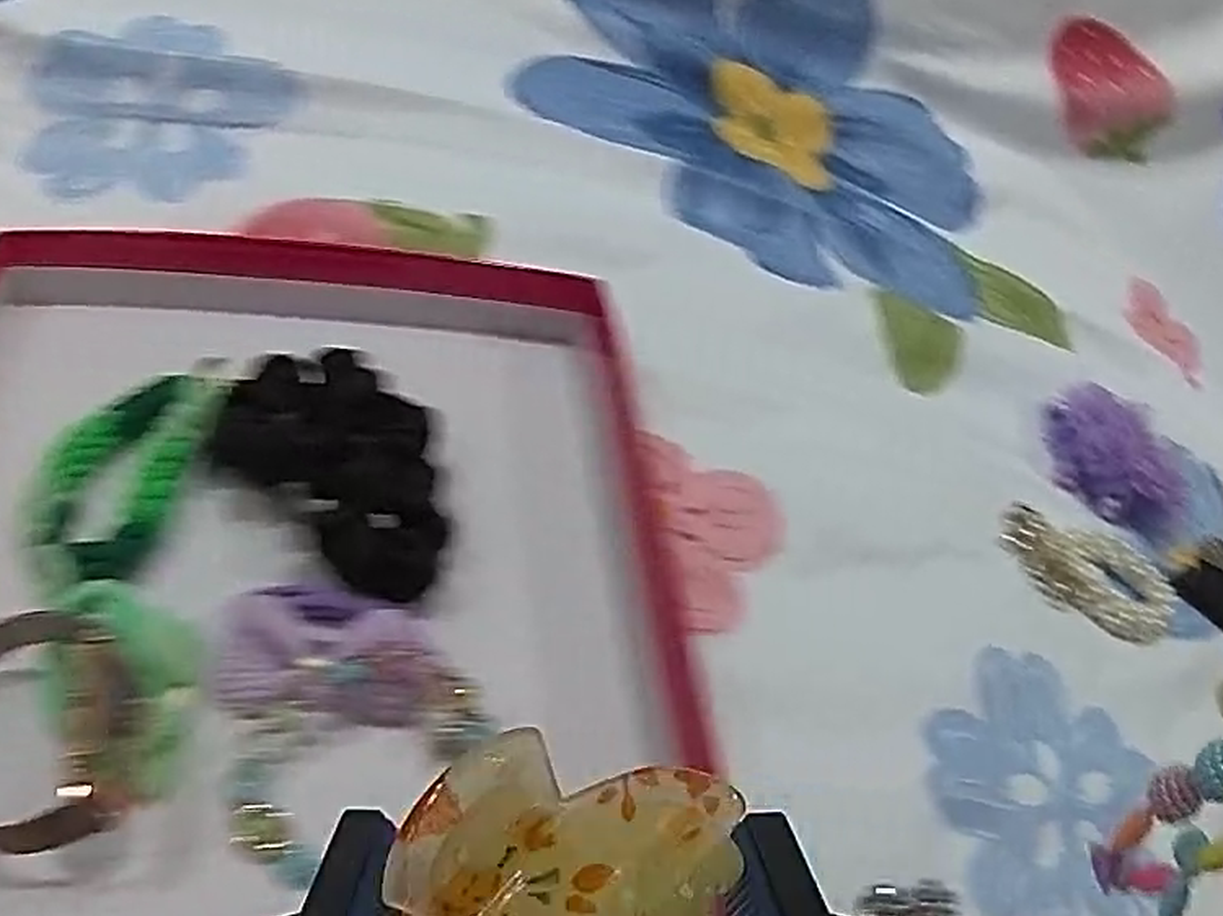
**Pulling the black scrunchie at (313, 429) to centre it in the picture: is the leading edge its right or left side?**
Right.

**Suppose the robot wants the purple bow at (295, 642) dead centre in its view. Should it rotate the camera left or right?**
Left.

